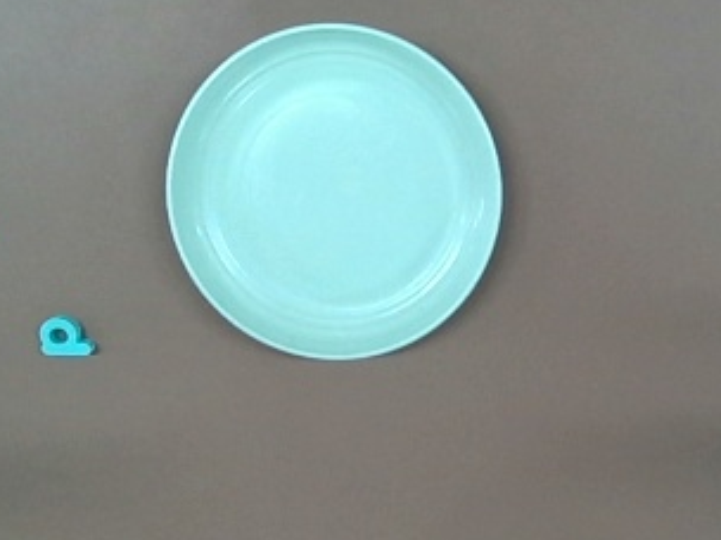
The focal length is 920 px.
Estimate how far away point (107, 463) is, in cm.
60.8
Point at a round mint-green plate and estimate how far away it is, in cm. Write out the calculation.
Location: (335, 169)
Endpoints: (167, 191), (501, 191)
Span in pixels = 501 - 167 = 334 px
True span ~ 19.7 cm
Distance = focal length * true span / span in pixels = 920 * 19.7 / 334 = 54.3 cm
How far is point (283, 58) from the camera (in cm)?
53.7
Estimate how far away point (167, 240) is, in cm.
57.4
